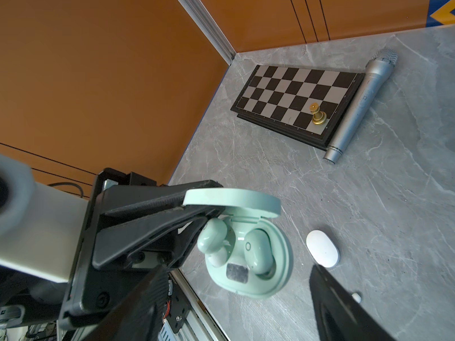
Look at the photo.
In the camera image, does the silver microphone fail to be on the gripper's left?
yes
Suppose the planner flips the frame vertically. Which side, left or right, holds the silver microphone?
right
